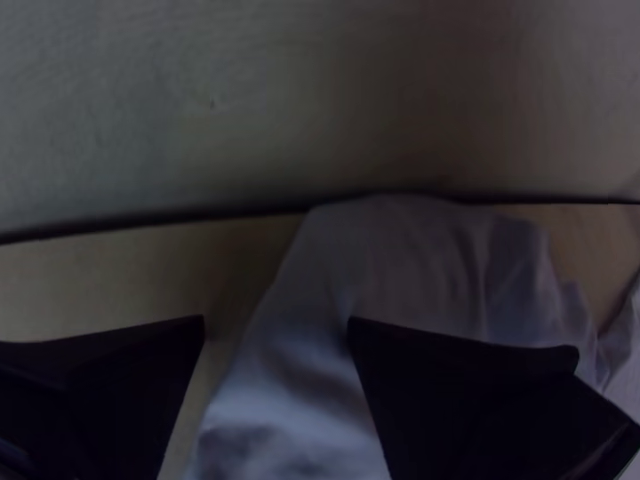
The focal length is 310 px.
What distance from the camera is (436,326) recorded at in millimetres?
123

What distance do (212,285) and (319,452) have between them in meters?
0.09

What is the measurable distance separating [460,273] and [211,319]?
0.374 ft

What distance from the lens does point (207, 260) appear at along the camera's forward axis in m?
0.13

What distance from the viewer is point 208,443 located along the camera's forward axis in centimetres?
9.6

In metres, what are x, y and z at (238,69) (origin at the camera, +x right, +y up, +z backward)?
(-0.027, 0.062, -0.096)

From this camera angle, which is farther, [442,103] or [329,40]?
[442,103]

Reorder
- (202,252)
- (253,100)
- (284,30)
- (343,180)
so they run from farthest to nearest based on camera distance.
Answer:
1. (343,180)
2. (202,252)
3. (253,100)
4. (284,30)

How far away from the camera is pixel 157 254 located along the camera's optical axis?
12.8cm

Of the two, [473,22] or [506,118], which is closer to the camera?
[473,22]

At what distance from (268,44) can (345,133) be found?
0.06 m

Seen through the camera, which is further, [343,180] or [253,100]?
[343,180]

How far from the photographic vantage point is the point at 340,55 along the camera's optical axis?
0.10 meters

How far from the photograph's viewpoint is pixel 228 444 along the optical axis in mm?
96

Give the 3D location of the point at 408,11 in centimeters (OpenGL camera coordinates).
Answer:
(3.6, 8.3, -8.6)

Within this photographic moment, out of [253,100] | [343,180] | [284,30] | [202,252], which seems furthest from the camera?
[343,180]

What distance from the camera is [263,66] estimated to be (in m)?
0.10

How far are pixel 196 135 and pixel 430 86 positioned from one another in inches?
4.12

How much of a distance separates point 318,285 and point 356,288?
0.01 metres

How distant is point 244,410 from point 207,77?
0.13m

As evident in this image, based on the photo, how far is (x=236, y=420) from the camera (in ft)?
0.33

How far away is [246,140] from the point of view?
0.13 m

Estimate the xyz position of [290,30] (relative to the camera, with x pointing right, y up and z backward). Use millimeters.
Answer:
(-8, 73, -88)
